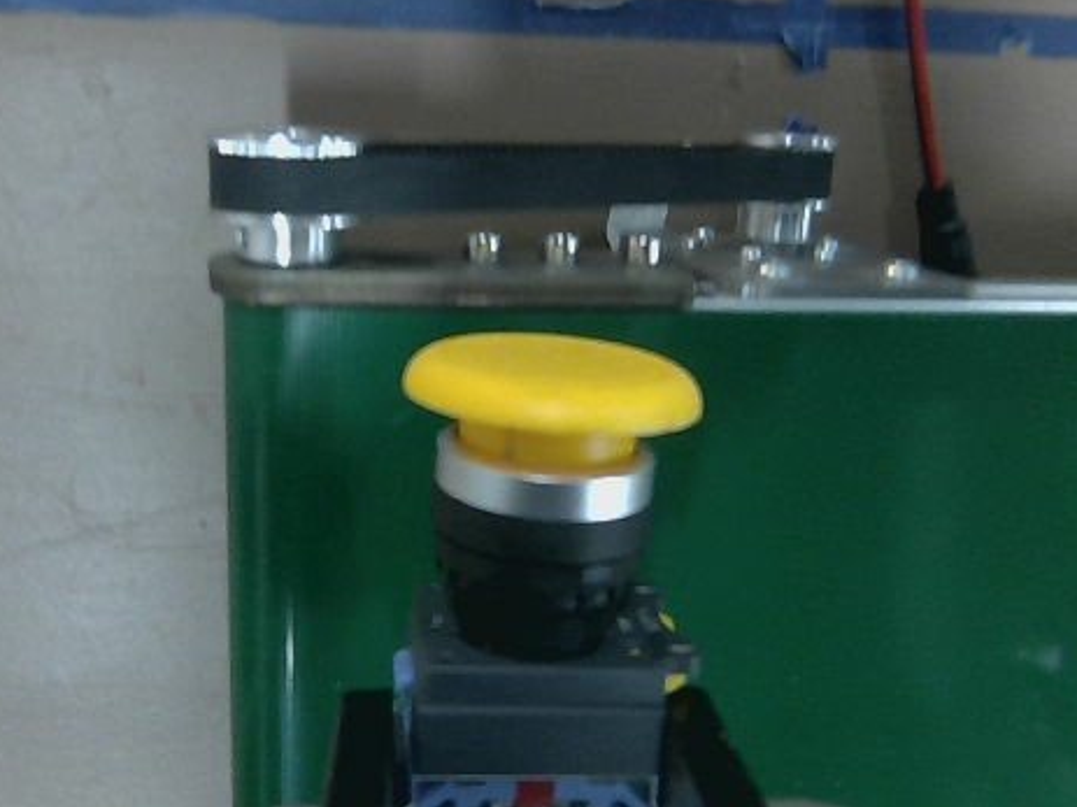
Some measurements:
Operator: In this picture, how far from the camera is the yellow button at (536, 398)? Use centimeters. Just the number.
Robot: 13.9
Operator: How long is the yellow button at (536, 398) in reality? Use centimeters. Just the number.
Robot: 4.0
